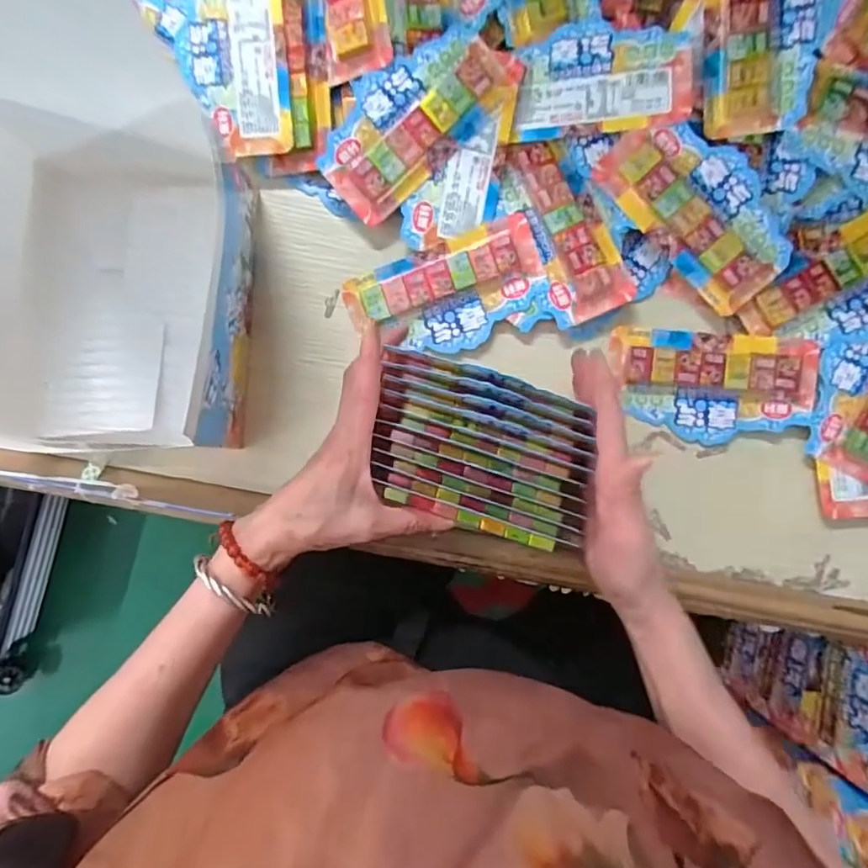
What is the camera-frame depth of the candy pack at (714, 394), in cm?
39.7
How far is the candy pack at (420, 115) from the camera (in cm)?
39.1
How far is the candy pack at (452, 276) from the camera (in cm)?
40.2
